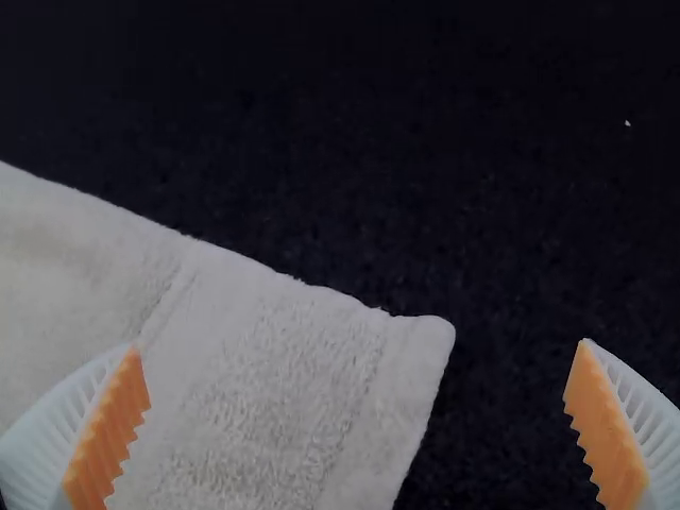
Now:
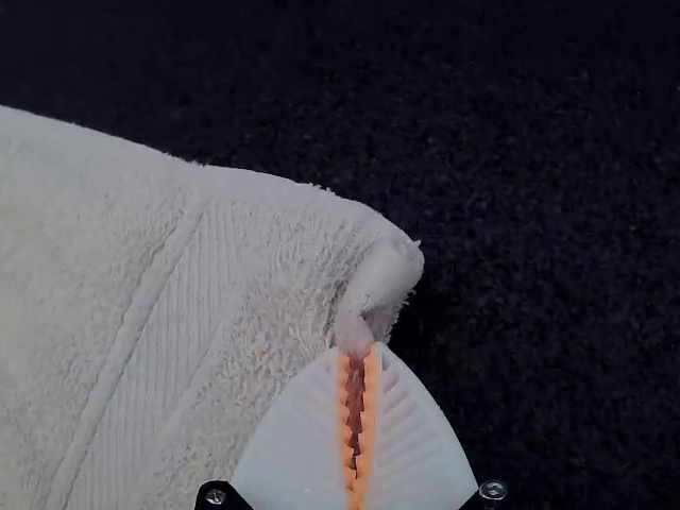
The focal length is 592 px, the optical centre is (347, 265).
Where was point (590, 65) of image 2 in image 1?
[496, 168]
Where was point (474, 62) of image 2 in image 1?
[401, 164]
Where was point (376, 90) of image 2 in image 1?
[322, 184]
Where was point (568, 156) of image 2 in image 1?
[470, 242]
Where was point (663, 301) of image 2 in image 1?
[541, 352]
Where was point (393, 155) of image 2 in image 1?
[333, 237]
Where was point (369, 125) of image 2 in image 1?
[314, 212]
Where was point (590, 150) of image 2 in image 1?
[488, 237]
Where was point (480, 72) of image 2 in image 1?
[405, 173]
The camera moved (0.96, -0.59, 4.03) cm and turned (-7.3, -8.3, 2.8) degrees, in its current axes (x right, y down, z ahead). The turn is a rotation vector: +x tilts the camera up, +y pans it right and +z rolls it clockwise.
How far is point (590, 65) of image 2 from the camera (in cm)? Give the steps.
In image 1: (496, 168)
Lens distortion: too large to triangulate
Depth ≈ 13.6 cm
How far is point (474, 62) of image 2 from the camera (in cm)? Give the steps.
In image 1: (401, 164)
Lens distortion: too large to triangulate
Depth ≈ 14.4 cm
